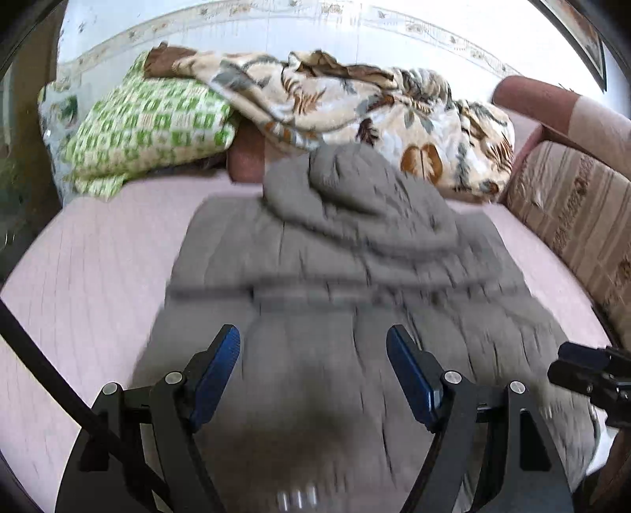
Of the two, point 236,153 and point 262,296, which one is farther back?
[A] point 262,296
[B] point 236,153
[B] point 236,153
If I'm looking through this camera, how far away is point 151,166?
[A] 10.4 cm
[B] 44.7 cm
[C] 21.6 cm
[B] 44.7 cm
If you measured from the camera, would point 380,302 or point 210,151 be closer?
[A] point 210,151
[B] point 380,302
[B] point 380,302
